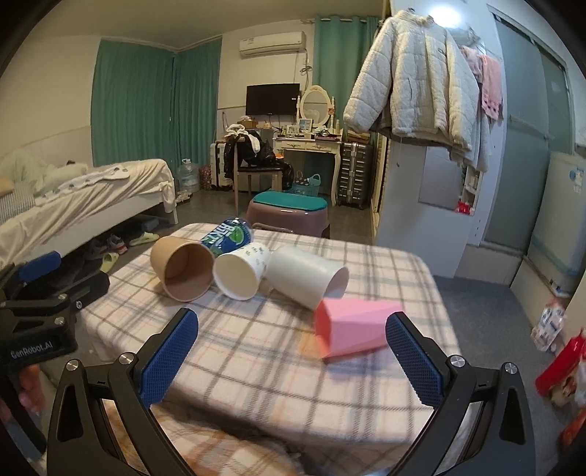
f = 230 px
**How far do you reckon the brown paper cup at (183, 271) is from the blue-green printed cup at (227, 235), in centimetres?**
about 10.4 cm

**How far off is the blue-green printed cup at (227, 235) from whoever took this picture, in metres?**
about 0.364 m

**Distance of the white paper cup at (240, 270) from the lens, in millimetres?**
about 302 mm

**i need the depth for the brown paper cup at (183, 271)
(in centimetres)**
about 36.2 cm

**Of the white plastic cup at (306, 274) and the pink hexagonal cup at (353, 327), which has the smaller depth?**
the pink hexagonal cup

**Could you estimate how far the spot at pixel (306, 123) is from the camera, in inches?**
about 95.5 in

